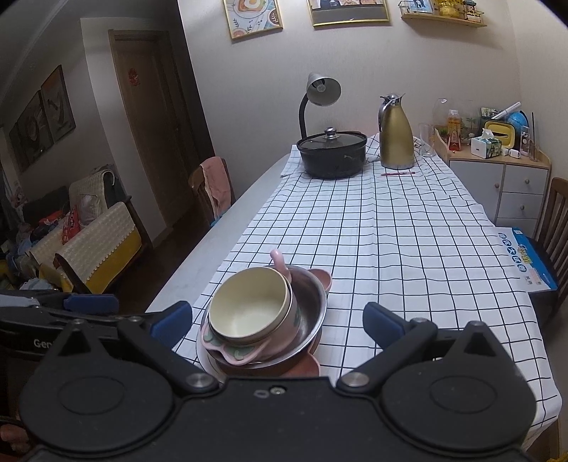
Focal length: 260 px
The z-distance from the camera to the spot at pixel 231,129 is 1.454 metres.
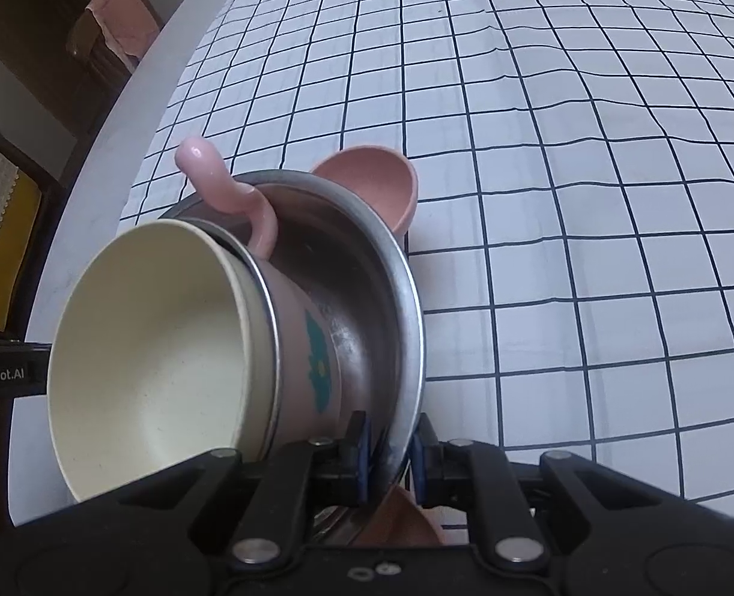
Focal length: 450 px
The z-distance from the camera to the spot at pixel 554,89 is 0.291 metres.
